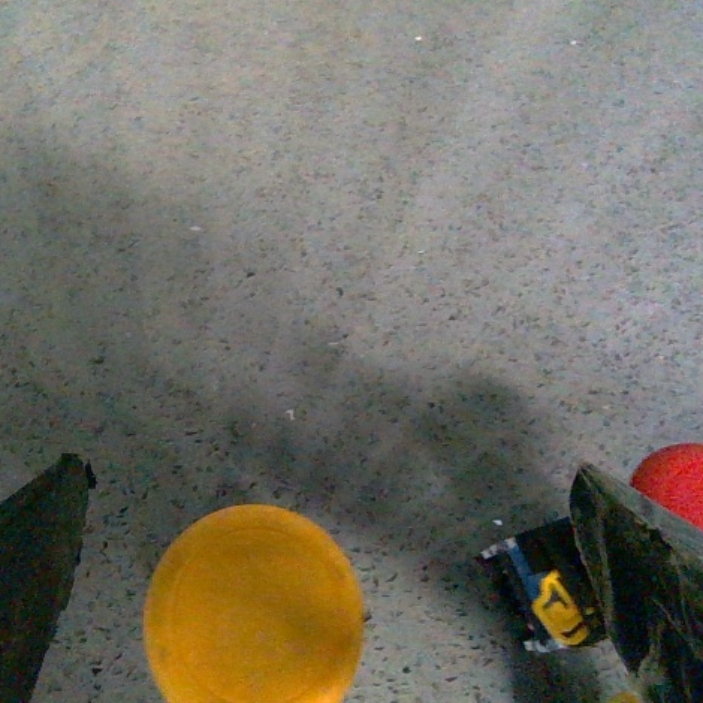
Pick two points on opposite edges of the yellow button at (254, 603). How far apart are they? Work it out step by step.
Actual size ≈ 3.7 cm
Edge pixels: (145, 603), (364, 603)
Size in the image = 364 - 145 = 219 px
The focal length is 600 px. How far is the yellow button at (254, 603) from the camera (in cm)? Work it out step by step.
Distance from the camera = focal length · actual size / size in the image = 600 · 3.7 / 219 = 10.1 cm
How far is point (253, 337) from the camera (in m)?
0.217
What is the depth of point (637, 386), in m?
0.220
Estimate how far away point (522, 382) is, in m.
0.217
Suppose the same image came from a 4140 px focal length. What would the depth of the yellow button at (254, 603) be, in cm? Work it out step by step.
Distance from the camera = focal length · actual size / size in the image = 4140 · 3.7 / 219 = 69.9 cm
